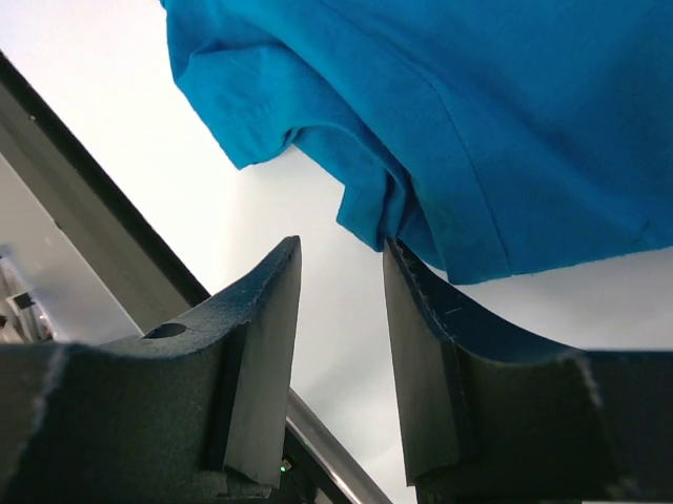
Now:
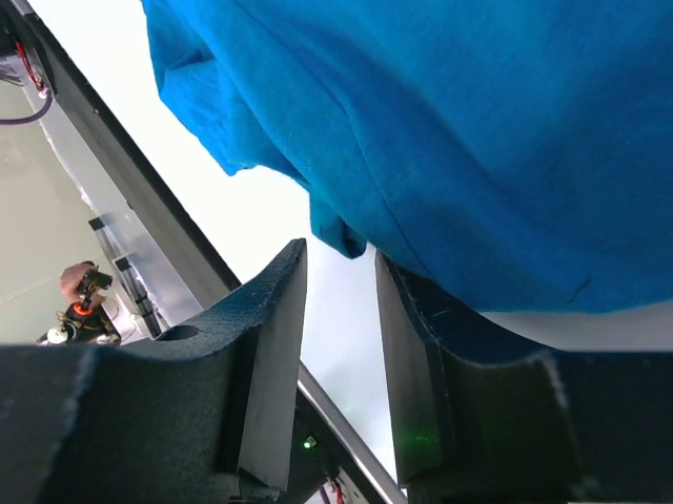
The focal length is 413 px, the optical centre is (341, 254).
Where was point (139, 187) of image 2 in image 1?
[79, 200]
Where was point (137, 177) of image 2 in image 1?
[80, 189]
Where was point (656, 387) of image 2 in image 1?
on the gripper
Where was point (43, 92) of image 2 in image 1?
out of view
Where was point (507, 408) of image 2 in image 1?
on the gripper
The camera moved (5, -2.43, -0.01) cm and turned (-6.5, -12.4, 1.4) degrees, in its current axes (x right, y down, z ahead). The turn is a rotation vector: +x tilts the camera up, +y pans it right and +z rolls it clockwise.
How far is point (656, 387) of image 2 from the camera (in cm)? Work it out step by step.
Match in image 1: it moves with the camera, so can't triangulate
Depth by eye: about 3.2 cm
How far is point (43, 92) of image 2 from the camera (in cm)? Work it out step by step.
Match in image 1: out of view, so can't triangulate
Depth by eye: about 53.3 cm
